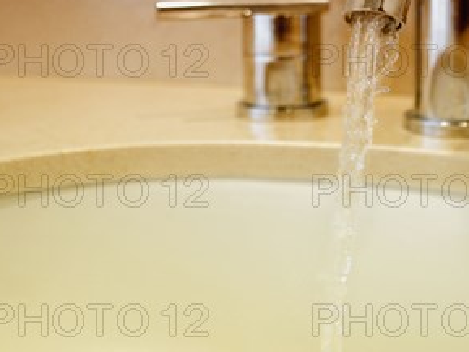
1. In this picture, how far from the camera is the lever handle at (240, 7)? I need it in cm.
82.2 centimeters
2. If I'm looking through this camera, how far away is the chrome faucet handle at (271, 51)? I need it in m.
0.838 meters
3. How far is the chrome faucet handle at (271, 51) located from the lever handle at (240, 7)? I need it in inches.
1.3 inches
